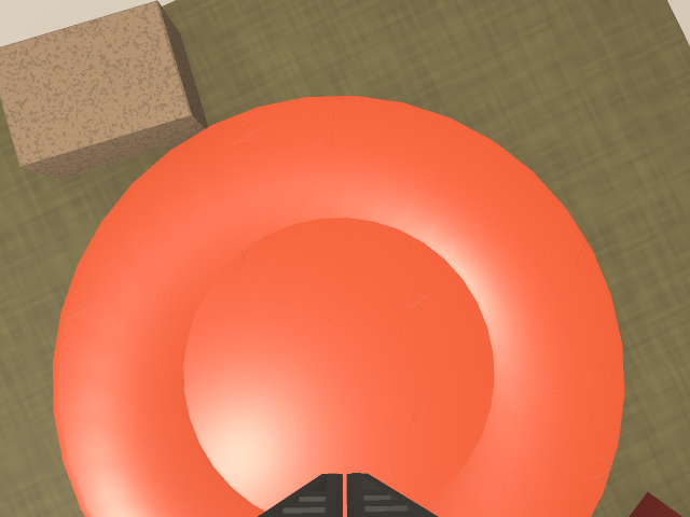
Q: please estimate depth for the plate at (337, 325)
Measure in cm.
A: 20.4 centimetres
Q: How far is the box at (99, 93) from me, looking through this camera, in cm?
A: 18.3 centimetres
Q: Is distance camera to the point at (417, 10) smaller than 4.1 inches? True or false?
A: false
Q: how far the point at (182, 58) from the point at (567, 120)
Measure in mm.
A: 175 millimetres
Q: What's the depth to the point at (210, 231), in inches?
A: 7.9 inches
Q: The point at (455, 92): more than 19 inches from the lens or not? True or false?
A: false
